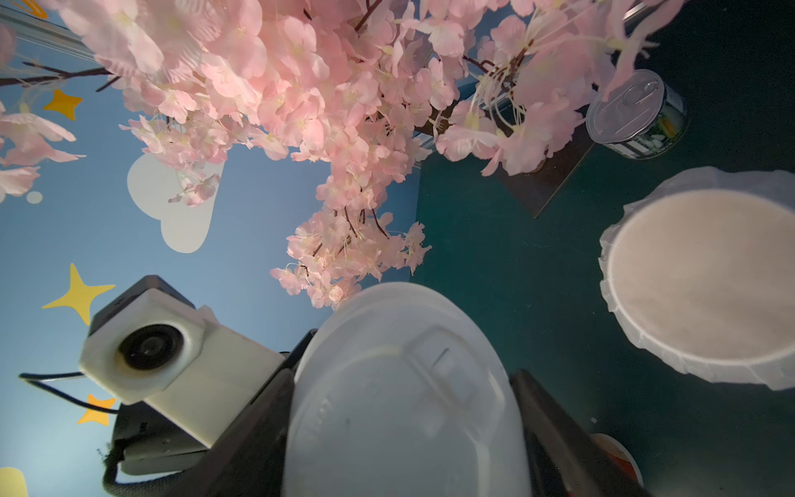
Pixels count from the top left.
### Measure the gap from the fingertips to the lid at [404, 413].
roughly 1.4 cm

